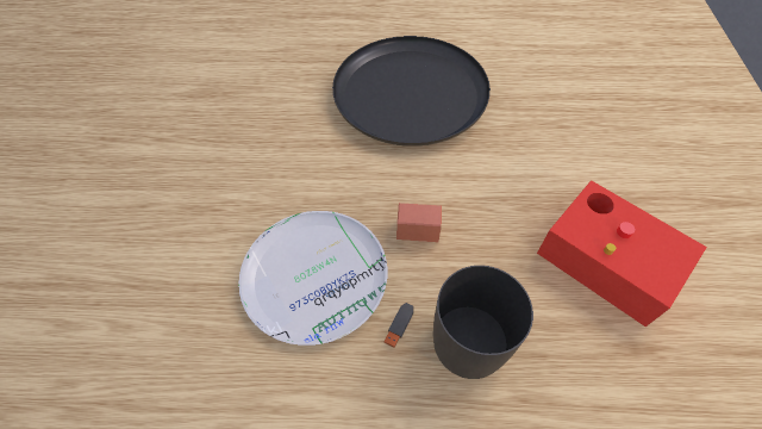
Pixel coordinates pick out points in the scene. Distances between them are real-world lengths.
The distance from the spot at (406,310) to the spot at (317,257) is 118 millimeters.
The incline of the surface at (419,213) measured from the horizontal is 0°.
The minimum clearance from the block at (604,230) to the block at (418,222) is 110 millimeters.
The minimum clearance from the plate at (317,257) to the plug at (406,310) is 21 millimeters.
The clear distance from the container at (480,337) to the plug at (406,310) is 26 millimeters.
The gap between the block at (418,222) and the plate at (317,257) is 22 millimeters.
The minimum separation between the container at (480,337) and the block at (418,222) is 78 millimeters.
